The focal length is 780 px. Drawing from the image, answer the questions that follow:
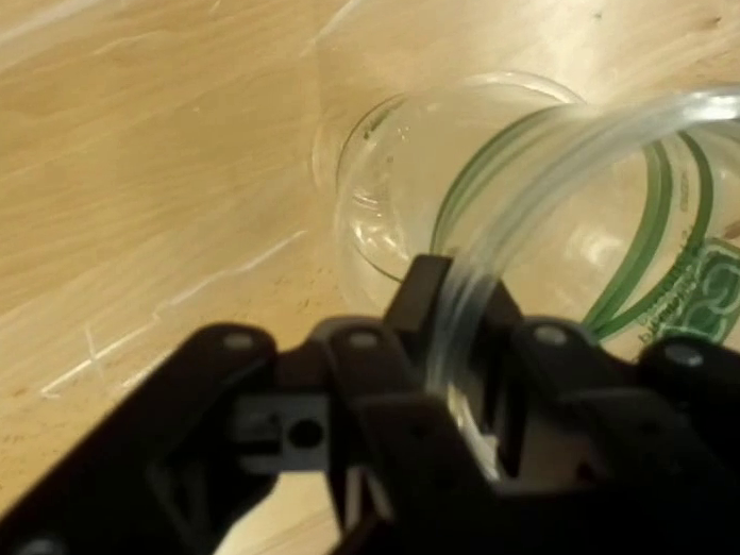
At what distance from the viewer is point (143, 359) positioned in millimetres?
346

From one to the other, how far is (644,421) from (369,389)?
36mm

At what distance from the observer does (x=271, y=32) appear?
0.31m

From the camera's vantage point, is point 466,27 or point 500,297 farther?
point 466,27

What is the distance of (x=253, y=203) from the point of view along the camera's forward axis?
33.4 cm

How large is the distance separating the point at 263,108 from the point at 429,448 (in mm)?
252

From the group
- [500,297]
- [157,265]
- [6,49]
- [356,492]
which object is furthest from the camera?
[157,265]

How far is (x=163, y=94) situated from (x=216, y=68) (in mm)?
24

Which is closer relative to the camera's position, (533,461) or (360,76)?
(533,461)

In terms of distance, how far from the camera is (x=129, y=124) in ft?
1.02

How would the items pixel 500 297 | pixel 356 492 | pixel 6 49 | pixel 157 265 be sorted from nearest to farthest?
1. pixel 356 492
2. pixel 500 297
3. pixel 6 49
4. pixel 157 265

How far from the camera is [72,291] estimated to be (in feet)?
1.07

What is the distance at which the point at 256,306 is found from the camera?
351 millimetres

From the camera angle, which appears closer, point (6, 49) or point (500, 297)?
point (500, 297)

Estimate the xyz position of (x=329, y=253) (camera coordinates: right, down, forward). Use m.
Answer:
(-0.019, -0.011, 0.351)

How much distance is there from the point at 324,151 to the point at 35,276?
0.13 metres

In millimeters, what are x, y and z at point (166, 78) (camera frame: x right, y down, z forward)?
(-82, -80, 310)

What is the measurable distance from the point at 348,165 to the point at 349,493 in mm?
243

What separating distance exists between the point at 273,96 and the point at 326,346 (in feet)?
0.72

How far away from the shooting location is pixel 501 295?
0.15 metres

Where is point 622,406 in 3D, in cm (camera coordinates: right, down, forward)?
(3.2, 1.7, 10.3)

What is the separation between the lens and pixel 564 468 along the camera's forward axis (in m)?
0.11

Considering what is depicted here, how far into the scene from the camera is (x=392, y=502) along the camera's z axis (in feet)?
0.27
